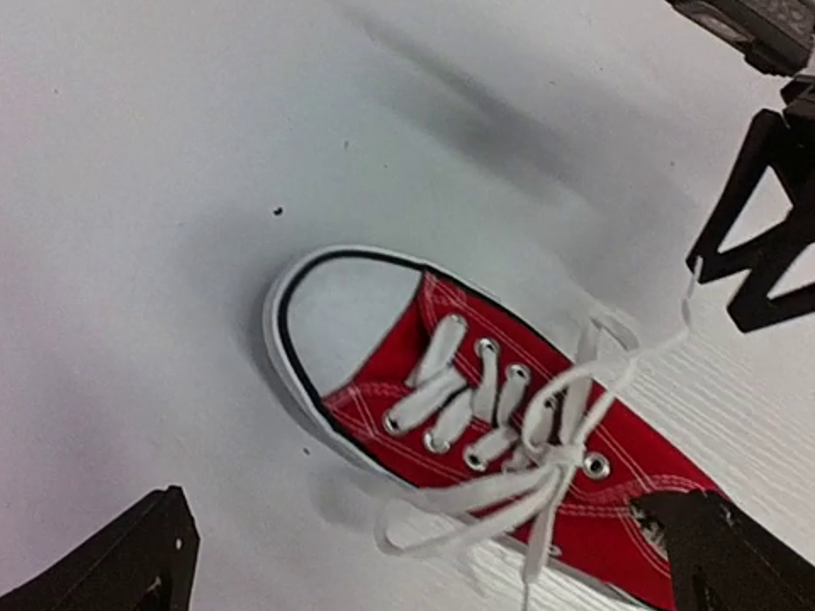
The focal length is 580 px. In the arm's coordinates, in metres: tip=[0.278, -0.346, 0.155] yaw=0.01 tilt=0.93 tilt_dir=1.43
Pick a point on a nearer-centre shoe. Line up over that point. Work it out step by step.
Nearer-centre shoe: pixel (496, 423)
Going straight down, the gripper lands at: (373, 514)
Offset right in the image: about 0.043 m
Offset up in the image: about 0.036 m
Image right, in the arm's axes = (cos(yaw), sin(yaw)) = (cos(0.01), sin(0.01)) = (1.000, 0.010)
Image up, in the arm's axes = (-sin(yaw), cos(yaw)) = (-0.010, 1.000)
Move = offset right * image right + offset up * image up = 0.043 * (1.000, 0.010) + 0.036 * (-0.010, 1.000) = (0.043, 0.036) m
Target = tip + move = (0.278, -0.346) + (0.043, 0.036) = (0.321, -0.310) m
Length of the move = sqrt(0.043^2 + 0.036^2) = 0.056 m
Lined up before the move (within 0.02 m)? 0.056 >= 0.02, so no
